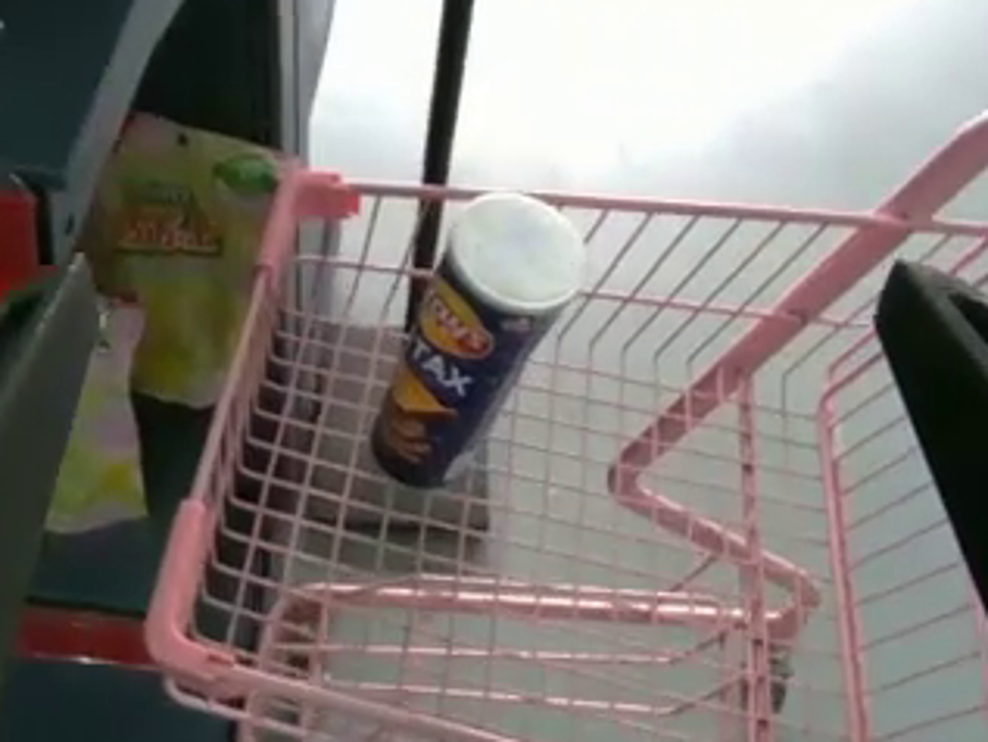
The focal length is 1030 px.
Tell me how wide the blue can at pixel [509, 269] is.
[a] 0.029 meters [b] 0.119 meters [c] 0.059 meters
[c]

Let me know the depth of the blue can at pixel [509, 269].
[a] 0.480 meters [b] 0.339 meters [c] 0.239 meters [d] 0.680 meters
[a]

